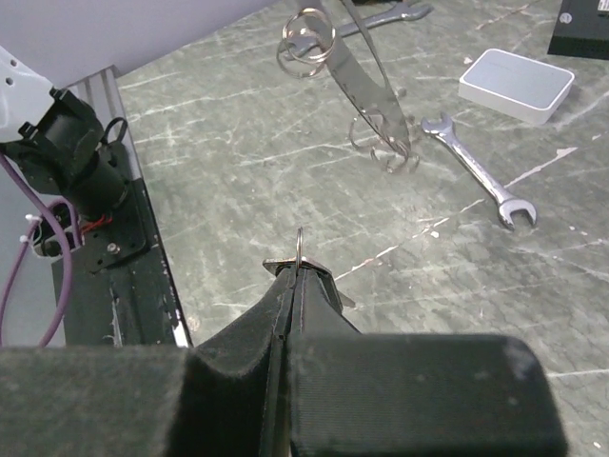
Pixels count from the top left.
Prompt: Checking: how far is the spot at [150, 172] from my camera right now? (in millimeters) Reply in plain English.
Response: In this image, the depth of the spot at [150, 172] is roughly 536 millimeters.

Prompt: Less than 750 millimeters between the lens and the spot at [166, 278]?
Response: yes

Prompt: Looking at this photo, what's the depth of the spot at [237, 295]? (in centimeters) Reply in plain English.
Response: The spot at [237, 295] has a depth from the camera of 41.1 centimeters.

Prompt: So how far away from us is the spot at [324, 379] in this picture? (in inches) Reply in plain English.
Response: The estimated depth of the spot at [324, 379] from the camera is 1.2 inches.

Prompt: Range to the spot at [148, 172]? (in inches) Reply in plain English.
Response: The spot at [148, 172] has a depth from the camera of 21.1 inches.

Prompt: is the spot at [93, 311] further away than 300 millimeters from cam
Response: yes

